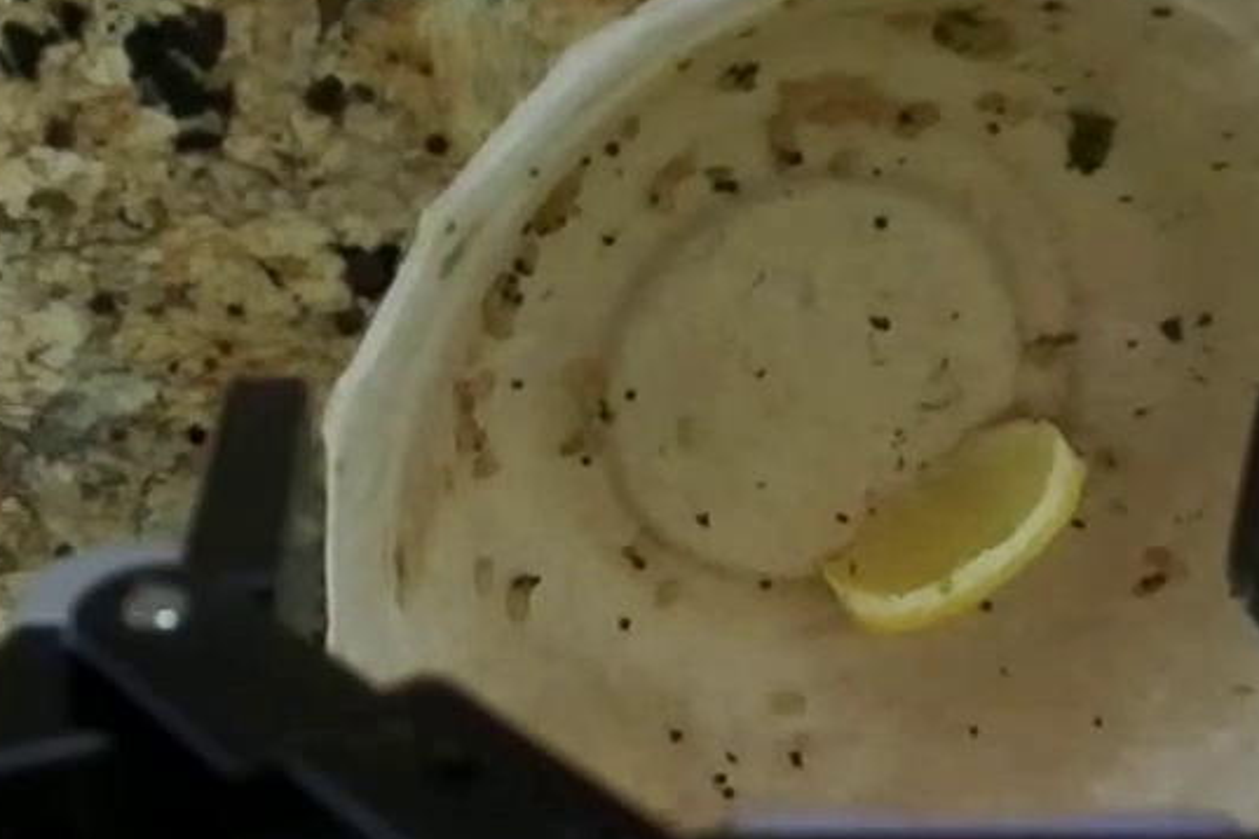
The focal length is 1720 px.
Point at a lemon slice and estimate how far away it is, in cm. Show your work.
Position in the image: (957, 533)
Opposite edges: (849, 615), (1069, 446)
Size in the image = sqrt((1069 - 849)**2 + (615 - 446)**2) = 277 px
True size ~ 5.3 cm
Distance = focal length * true size / size in the image = 1720 * 5.3 / 277 = 32.9 cm
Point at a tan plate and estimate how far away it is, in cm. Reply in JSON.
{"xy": [1009, 153], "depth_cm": 32.1}
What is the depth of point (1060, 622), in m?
0.346
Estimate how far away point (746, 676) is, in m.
0.347
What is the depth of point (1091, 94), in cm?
30.7
